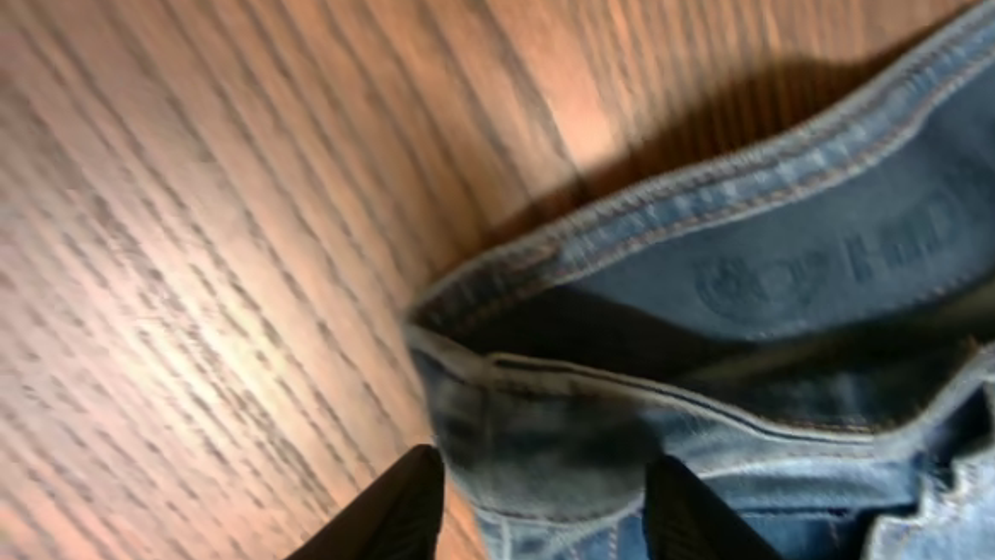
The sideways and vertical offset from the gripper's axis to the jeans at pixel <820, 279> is 5.3 cm right and 2.6 cm up.
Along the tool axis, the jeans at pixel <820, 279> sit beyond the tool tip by 2.5 cm.
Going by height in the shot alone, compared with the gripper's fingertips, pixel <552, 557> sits lower.
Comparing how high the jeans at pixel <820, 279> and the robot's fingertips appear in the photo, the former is higher.
